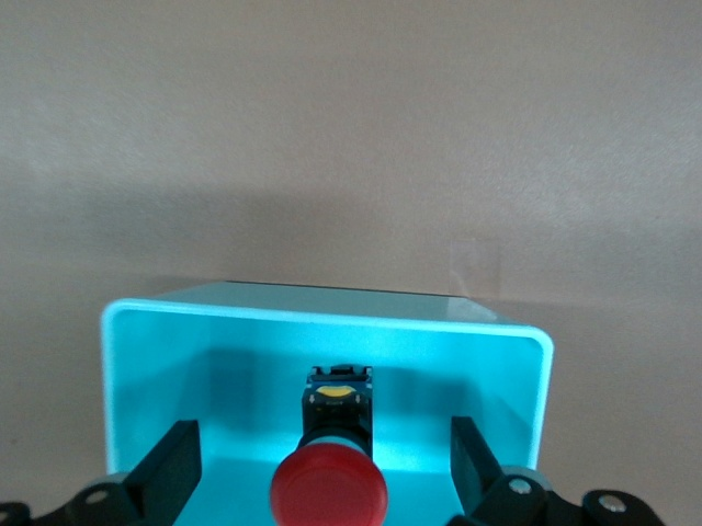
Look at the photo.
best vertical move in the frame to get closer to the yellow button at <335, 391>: up
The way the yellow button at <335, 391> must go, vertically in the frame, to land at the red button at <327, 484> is down.
